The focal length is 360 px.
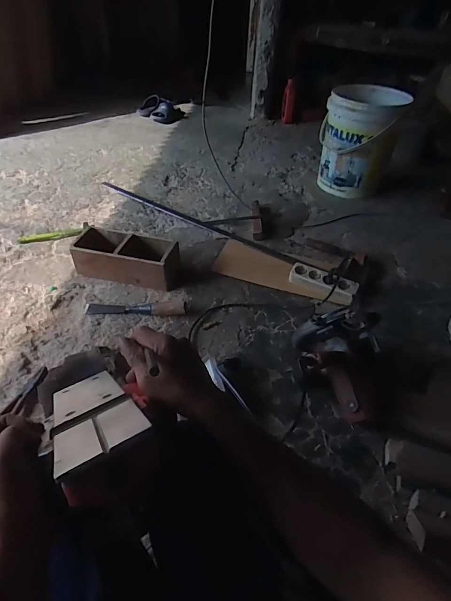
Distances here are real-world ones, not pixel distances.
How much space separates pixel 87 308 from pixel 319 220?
0.92 meters

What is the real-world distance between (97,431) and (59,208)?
4.337 ft

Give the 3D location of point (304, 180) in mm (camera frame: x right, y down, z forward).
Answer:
(355, -540, 1626)

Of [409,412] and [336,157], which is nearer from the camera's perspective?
[409,412]

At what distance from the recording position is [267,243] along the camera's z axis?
125.3 cm

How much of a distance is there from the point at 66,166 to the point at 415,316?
1568 mm

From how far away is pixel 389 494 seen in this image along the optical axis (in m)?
0.69

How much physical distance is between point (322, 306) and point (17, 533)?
881 mm

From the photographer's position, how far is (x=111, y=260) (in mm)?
1027

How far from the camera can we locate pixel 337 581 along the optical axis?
0.35 m

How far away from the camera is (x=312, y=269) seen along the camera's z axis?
1.09 meters

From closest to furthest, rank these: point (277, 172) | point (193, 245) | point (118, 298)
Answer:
1. point (118, 298)
2. point (193, 245)
3. point (277, 172)

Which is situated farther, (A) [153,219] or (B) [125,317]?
(A) [153,219]

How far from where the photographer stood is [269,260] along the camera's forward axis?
45.14 inches

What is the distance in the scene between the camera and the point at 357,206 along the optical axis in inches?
59.98

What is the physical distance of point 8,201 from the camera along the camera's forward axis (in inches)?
56.23

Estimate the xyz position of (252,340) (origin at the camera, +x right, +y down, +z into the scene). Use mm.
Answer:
(71, 103, 939)

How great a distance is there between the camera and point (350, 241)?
4.200ft

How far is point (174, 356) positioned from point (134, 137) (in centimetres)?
181.6

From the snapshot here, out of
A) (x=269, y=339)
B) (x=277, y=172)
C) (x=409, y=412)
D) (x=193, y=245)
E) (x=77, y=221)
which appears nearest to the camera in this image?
(x=409, y=412)

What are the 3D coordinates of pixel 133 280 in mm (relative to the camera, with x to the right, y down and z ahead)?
(-273, -61, 1080)

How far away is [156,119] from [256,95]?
0.59m

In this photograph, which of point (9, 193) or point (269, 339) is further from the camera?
point (9, 193)
